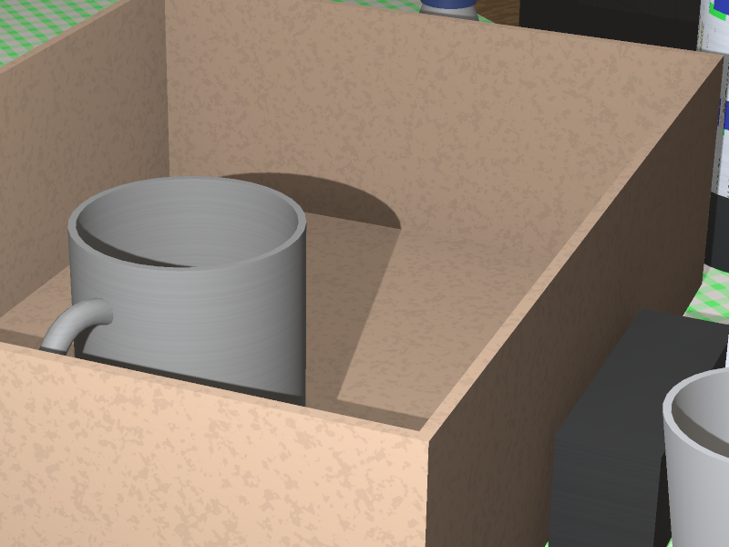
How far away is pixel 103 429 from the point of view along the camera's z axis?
64.9cm

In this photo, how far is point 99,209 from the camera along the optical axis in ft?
2.56

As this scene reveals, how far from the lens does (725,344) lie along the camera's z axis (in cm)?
81.3

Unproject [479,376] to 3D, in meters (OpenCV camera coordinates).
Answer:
(0.037, 0.034, 0.641)

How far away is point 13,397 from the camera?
0.66 meters

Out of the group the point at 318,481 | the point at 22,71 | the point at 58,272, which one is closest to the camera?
the point at 318,481

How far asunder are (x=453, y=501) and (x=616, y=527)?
130 mm

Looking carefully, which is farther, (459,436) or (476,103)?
(476,103)

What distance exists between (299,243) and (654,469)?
0.515 feet

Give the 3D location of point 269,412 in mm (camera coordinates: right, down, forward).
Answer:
(-30, 44, 620)

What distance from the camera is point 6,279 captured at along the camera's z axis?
935 millimetres

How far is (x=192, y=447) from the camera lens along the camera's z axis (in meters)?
0.64

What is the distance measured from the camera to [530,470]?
727 millimetres

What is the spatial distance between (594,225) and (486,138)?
250 millimetres

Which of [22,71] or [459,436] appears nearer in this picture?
[459,436]

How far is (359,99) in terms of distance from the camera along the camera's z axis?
1.02 meters

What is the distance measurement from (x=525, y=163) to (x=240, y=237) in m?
0.23

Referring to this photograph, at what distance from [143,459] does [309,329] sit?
28.8cm

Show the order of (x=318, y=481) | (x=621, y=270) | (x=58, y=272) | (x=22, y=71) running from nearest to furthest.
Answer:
1. (x=318, y=481)
2. (x=621, y=270)
3. (x=22, y=71)
4. (x=58, y=272)

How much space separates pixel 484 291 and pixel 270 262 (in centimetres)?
25.6

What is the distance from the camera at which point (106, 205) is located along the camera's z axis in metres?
0.78

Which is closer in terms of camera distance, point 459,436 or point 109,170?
point 459,436

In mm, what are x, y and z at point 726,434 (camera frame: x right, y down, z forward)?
(135, 60, 736)
